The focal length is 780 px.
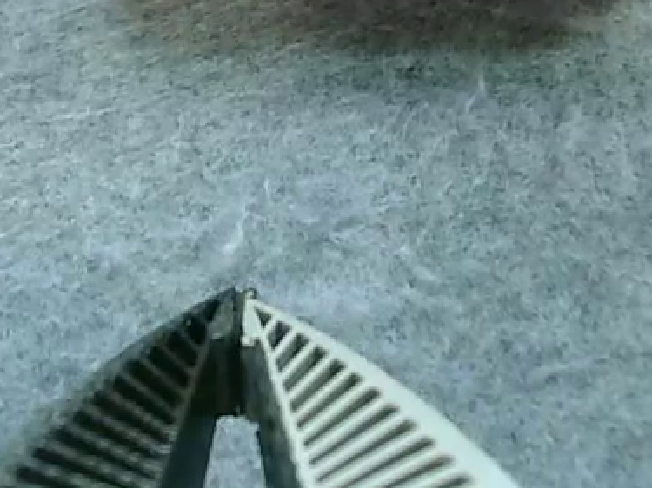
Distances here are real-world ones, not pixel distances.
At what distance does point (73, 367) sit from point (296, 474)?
0.290 feet

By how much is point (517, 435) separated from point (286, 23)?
114 mm

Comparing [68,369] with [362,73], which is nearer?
[68,369]

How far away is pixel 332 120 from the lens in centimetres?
19.1

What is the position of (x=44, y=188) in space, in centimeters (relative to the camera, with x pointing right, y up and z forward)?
(-6.5, 1.3, 17.9)

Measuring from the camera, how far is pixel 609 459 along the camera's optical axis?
168 mm

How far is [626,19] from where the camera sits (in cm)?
20.8

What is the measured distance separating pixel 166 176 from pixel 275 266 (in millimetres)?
34

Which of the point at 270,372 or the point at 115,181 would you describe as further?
the point at 115,181

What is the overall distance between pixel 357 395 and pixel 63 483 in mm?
37

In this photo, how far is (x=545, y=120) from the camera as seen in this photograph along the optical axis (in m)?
0.196

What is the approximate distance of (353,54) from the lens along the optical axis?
0.651 feet

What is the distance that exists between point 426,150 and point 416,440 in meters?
0.107

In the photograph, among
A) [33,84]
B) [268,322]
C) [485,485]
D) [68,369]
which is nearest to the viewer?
[485,485]

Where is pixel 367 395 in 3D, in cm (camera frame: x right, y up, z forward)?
(0.5, -1.9, 10.2)

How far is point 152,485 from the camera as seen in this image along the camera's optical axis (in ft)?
0.291

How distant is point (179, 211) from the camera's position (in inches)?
7.07

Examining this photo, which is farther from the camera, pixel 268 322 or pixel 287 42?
pixel 287 42

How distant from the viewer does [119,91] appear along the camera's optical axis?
190 millimetres

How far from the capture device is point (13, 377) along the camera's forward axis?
164 millimetres

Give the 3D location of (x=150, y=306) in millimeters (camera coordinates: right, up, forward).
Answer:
(-38, -14, 171)

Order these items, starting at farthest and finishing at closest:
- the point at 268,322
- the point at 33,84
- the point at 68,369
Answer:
1. the point at 33,84
2. the point at 68,369
3. the point at 268,322
